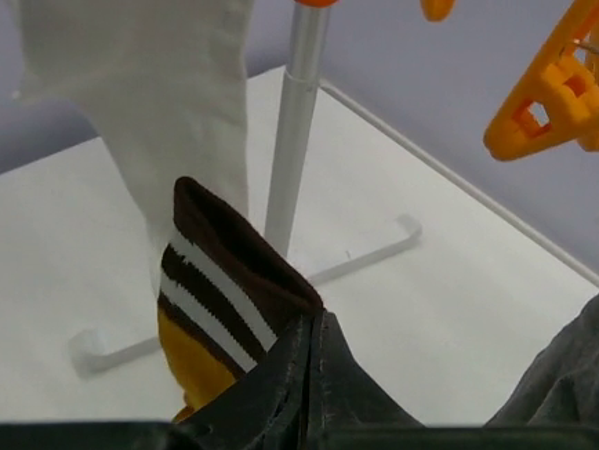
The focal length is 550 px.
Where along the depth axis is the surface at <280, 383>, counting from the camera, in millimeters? 94 mm.
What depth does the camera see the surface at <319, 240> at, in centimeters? 60.1 cm.
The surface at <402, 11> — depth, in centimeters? 68.2 cm.
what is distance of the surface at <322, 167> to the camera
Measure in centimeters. 69.0 cm.
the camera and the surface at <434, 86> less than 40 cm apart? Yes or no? No.
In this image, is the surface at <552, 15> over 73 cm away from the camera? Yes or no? No.
